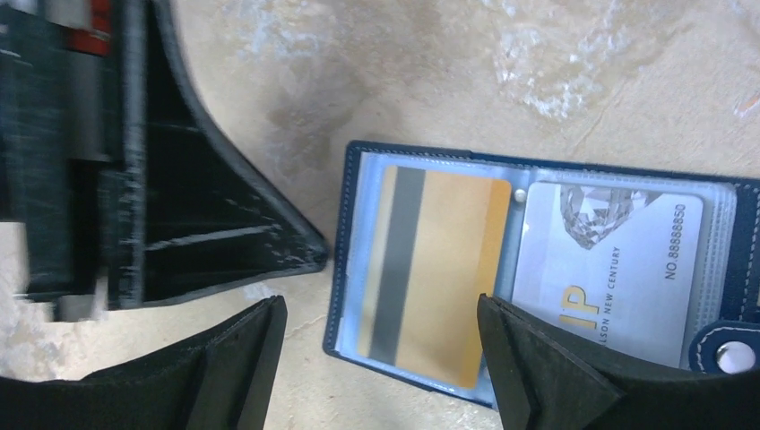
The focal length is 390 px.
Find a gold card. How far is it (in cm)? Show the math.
Pixel: (442, 212)
Edges: (414, 372), (449, 173)
Apparent size = √((449 - 414)² + (372 - 173)²) = 202 px
Real size ≈ 8.8 cm
Distance = focal length × real size / apparent size = 390 × 8.8 / 202 = 17.0 cm
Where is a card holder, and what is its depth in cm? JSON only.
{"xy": [610, 246], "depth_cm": 13.7}
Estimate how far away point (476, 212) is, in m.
0.160
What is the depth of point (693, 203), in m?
0.128
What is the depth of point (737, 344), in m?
0.116
